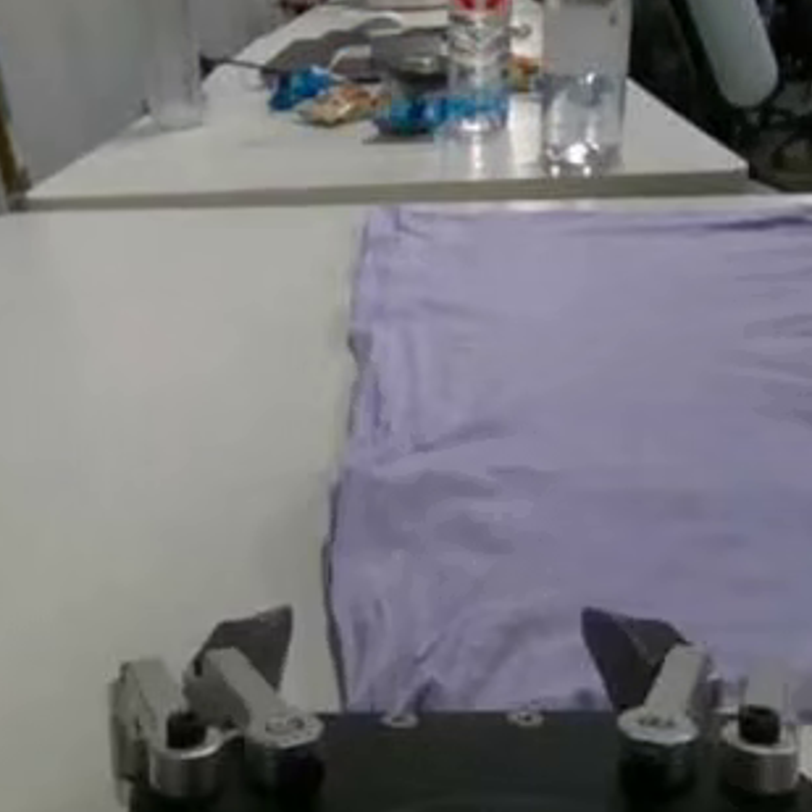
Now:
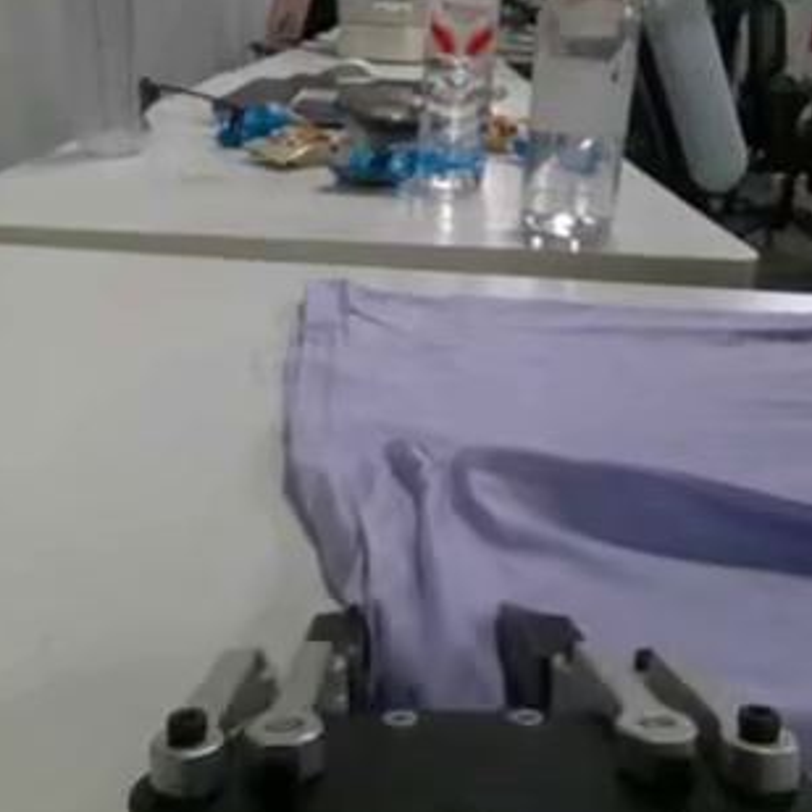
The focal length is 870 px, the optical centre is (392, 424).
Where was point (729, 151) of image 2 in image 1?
[756, 65]
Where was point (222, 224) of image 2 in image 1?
[287, 178]
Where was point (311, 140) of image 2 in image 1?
[353, 97]
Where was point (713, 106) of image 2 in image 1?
[737, 21]
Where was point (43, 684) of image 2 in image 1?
[230, 475]
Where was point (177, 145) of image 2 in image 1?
[235, 112]
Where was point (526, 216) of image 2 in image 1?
[546, 149]
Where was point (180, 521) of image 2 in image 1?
[297, 385]
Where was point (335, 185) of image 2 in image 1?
[377, 136]
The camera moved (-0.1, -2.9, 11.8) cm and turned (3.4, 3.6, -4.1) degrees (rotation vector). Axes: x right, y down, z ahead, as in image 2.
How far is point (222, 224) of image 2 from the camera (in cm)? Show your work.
Match in image 1: (287, 178)
Lens distortion: small
With the camera's turn undone = (287, 178) rotated by (-3.4, -3.6, 4.1) degrees = (249, 222)
Disparity in x = 249 - 222 = 27 px
Pixels from centre = 249 - 392 = -143 px
Depth = (focal length * move right - pixels from centre * move ahead) / disparity = (870 * (-0.1) - (-143) * 11.8) / 27 = (-87 - (-1687.4)) / 27 = 1600.4 / 27 = 59.3 cm
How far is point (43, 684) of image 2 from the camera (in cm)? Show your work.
Match in image 1: (230, 475)
Lens distortion: small
With the camera's turn undone = (230, 475) rotated by (-3.4, -3.6, 4.1) degrees = (167, 514)
Disparity in y = 514 - 684 = -170 px
Pixels from centre = 514 - 424 = 90 px
Depth = (focal length * move down - pixels from centre * move ahead) / disparity = (870 * (-2.9) - 90 * 11.8) / (-170) = (-2523 - 1062) / (-170) = -3585 / (-170) = 21.1 cm
